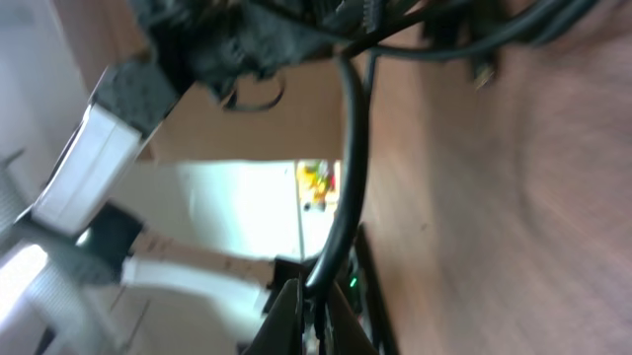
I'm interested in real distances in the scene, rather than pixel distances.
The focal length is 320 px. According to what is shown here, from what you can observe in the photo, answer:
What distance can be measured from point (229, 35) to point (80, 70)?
86.4 cm

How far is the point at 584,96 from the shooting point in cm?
10.6

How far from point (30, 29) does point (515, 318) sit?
2781 millimetres

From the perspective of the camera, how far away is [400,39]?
1.002 ft

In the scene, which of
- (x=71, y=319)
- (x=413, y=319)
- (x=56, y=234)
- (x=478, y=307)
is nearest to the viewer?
(x=478, y=307)

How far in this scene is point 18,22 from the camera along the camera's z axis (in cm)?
191.6

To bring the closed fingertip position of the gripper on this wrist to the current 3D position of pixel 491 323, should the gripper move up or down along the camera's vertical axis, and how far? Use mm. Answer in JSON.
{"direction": "down", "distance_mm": 44}

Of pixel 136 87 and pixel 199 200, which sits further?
pixel 199 200

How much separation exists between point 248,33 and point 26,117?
8.251 feet

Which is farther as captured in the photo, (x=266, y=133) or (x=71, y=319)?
(x=71, y=319)

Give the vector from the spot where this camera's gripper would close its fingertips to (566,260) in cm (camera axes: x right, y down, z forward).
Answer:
(9.4, -0.4, 2.2)

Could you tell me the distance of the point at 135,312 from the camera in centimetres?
291.5

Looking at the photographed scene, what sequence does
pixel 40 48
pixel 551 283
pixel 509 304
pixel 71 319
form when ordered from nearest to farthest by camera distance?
pixel 551 283
pixel 509 304
pixel 40 48
pixel 71 319

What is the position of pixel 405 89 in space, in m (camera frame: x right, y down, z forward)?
(0.088, -0.083, 0.304)

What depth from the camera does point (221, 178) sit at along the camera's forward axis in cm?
278.3

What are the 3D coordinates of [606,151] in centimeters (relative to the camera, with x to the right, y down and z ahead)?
(9.2, -0.8, 9.9)

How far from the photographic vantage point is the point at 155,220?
112.17 inches

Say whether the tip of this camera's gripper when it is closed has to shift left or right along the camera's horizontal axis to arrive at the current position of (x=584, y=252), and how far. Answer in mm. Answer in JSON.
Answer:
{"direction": "right", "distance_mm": 93}

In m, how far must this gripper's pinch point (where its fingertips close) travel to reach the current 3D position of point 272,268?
0.39

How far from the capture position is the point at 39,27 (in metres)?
2.01

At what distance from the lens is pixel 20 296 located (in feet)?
6.93

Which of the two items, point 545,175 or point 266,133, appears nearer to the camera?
point 545,175

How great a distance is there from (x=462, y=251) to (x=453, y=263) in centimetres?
1.8

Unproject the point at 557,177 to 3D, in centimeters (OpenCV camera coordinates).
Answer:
(9.2, 0.1, 11.9)

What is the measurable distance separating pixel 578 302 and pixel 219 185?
112.14 inches

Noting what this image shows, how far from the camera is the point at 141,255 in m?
0.42
